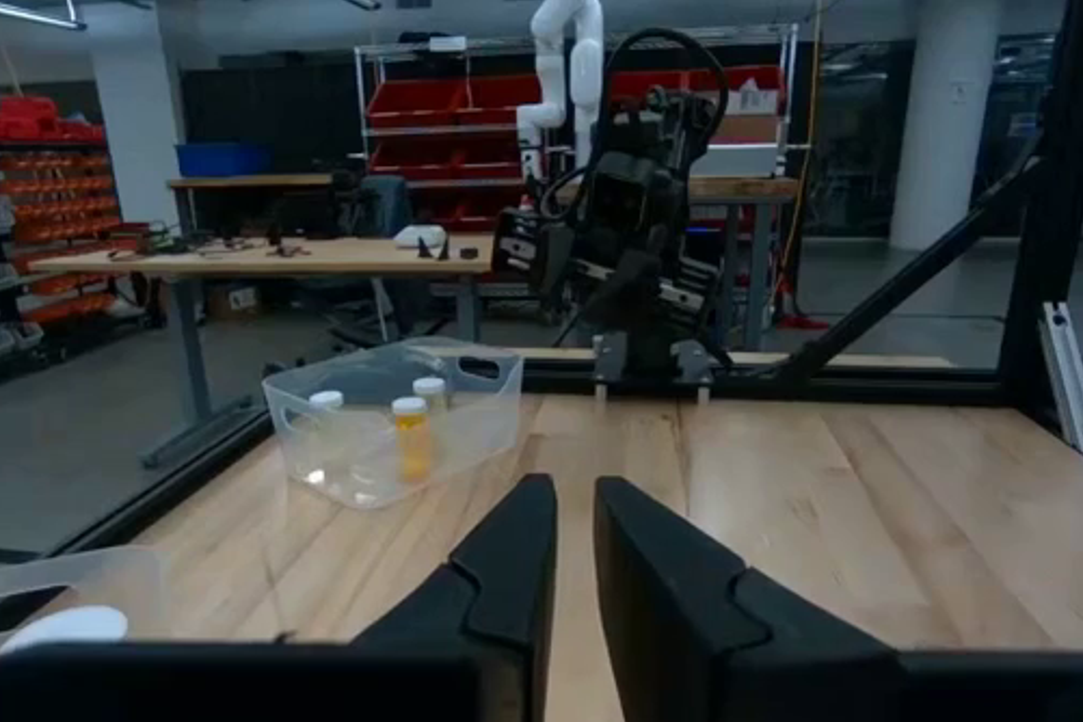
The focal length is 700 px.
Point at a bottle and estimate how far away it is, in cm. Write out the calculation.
Position in the image: (409, 407)
Edges: (408, 398), (419, 482)
Apparent span = √((419 - 408)² + (482 - 398)²) = 85 px
Physical span ≈ 6.9 cm
Depth = focal length × physical span / apparent span = 700 × 6.9 / 85 = 56.8 cm
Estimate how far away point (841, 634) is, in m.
0.061
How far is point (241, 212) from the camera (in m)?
4.304
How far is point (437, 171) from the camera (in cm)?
371.6
